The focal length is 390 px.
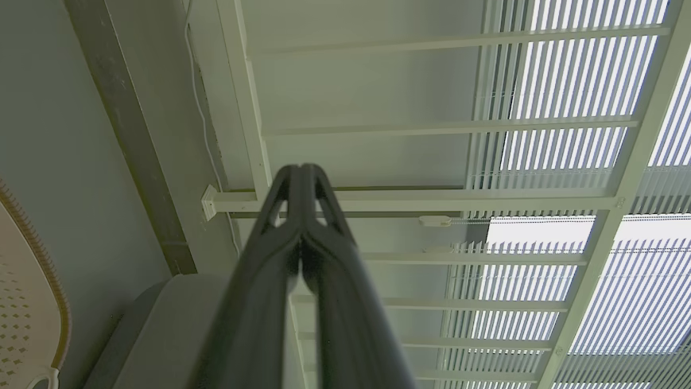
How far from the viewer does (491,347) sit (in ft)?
4.372

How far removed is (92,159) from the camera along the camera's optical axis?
0.622 m

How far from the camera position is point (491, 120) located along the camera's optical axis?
36.16 inches

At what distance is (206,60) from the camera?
0.938 m

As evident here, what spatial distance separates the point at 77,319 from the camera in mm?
596

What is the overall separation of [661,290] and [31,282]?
159.4 cm

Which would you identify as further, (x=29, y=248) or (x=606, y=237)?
(x=606, y=237)

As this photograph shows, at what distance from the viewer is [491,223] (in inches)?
43.05

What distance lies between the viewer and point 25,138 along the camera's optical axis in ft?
1.570

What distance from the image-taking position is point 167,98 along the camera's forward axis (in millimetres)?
750

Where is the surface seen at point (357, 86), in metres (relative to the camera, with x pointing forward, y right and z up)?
(1.010, 0.031, 0.284)

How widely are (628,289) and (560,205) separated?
55.9 centimetres

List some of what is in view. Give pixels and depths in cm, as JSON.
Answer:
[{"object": "basket wall", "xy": [16, 295], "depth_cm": 38.0}]

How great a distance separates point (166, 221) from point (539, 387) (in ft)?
4.255

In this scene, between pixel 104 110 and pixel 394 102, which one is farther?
pixel 394 102

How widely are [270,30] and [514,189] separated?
2.283 ft

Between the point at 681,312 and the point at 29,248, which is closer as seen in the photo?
the point at 29,248

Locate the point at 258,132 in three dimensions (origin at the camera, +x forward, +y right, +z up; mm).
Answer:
(830, -190, 137)
